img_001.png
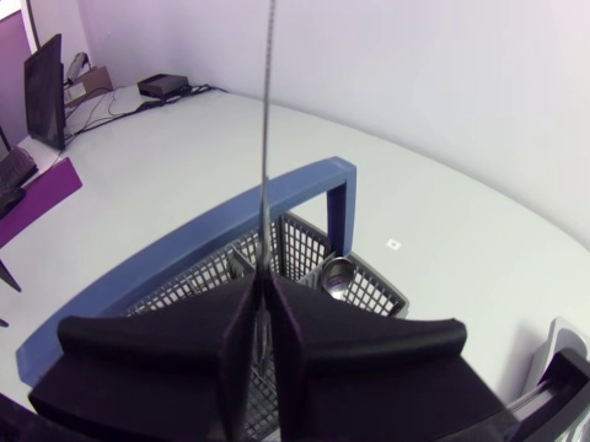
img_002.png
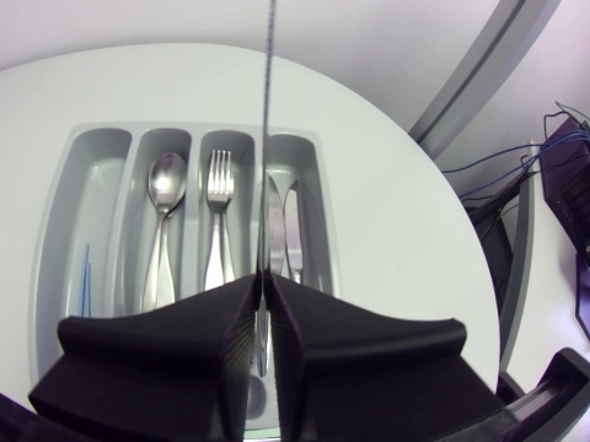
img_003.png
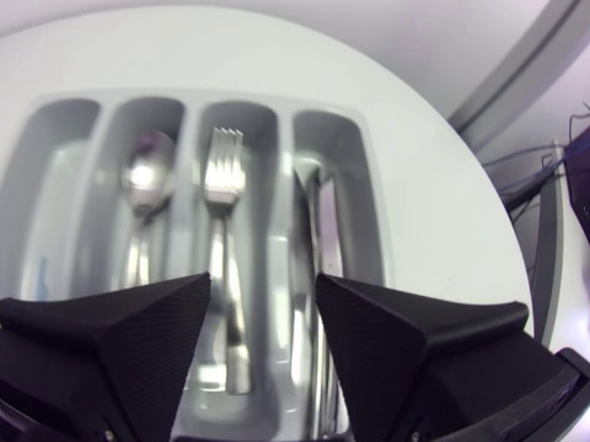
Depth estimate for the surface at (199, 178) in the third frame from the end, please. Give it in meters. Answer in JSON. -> {"value_m": 0.500}
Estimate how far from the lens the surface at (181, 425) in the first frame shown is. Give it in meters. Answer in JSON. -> {"value_m": 0.031}
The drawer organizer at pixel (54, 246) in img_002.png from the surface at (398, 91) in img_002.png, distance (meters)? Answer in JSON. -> {"value_m": 0.748}
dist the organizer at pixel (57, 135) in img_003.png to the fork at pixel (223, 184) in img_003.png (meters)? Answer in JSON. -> {"value_m": 0.161}
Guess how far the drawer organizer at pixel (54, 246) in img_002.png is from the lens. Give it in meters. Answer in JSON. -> {"value_m": 0.195}
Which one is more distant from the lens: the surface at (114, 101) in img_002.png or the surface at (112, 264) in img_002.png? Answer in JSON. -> {"value": "surface at (114, 101) in img_002.png"}
